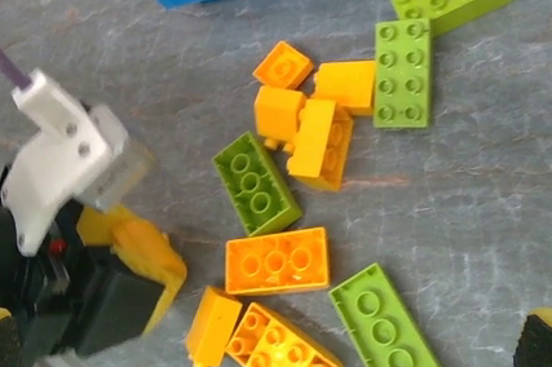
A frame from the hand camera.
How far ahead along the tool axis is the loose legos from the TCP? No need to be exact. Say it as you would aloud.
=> seventeen centimetres
